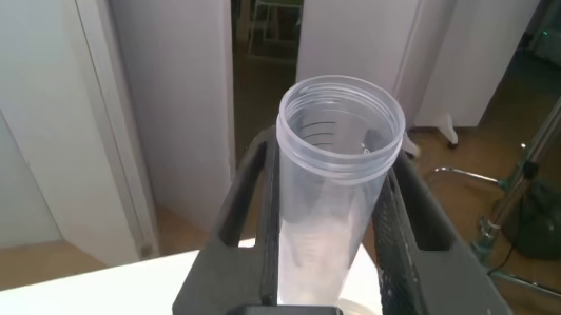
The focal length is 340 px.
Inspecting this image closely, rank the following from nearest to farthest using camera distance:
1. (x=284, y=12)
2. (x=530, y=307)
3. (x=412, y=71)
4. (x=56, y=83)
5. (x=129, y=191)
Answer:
(x=56, y=83)
(x=129, y=191)
(x=530, y=307)
(x=412, y=71)
(x=284, y=12)

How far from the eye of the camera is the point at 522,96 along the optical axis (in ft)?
7.294

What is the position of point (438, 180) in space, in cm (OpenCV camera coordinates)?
(70.6, 10.4, 149.7)

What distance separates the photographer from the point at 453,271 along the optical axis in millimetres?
71

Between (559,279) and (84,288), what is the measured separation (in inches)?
56.10

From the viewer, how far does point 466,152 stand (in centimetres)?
167.7

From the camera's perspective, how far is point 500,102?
2133mm

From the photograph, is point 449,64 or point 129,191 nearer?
point 129,191

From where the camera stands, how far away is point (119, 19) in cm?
81.2

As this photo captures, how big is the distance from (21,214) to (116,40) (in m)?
0.697

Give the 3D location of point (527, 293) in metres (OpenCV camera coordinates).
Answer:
(0.810, 0.446, 1.076)

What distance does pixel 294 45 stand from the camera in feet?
8.441

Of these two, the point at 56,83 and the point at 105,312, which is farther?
the point at 56,83

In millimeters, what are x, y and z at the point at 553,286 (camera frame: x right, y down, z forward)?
(922, 435, 1106)

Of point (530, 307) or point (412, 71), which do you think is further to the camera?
point (412, 71)

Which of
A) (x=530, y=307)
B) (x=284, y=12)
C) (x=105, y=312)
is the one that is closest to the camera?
(x=105, y=312)

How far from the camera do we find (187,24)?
0.795 m

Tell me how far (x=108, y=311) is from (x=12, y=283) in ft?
3.399

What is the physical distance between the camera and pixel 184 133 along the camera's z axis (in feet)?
3.276

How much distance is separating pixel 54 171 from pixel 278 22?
5.929 ft

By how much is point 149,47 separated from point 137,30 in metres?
0.046

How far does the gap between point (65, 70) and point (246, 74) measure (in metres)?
1.622

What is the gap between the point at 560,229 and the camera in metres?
1.085
